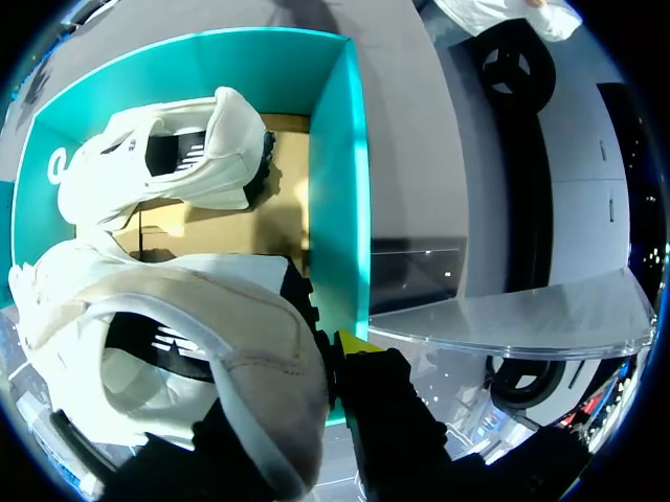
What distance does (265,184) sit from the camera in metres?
0.23

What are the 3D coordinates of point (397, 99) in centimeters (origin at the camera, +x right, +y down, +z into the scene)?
(10.9, -23.6, 27.6)

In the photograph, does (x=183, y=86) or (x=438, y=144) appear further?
(x=438, y=144)

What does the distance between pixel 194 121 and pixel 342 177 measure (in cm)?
14.8

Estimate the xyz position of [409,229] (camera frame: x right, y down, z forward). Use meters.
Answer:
(0.116, -0.029, 0.297)

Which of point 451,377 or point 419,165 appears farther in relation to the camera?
point 451,377

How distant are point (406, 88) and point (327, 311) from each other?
0.36 meters

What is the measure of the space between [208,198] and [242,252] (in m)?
0.07

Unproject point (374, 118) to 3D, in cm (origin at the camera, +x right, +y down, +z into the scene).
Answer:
(6.6, -18.5, 26.8)

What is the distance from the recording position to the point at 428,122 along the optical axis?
0.29 m

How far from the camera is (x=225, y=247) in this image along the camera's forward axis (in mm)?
228

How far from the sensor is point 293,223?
0.25m

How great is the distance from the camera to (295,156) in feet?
0.79

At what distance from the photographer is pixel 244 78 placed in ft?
0.49

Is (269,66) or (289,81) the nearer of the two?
(269,66)

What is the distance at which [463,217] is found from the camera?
1.076 ft

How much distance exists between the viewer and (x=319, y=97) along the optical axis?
0.19 meters

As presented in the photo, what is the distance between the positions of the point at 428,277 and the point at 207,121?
34.5cm

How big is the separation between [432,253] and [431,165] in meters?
0.14

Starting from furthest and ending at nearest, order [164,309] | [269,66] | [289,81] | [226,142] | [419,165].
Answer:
[419,165], [289,81], [269,66], [226,142], [164,309]

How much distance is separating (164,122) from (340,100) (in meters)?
0.15

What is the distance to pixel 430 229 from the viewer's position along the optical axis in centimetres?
30.8

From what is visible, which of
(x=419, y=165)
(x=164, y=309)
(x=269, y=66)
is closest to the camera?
(x=164, y=309)
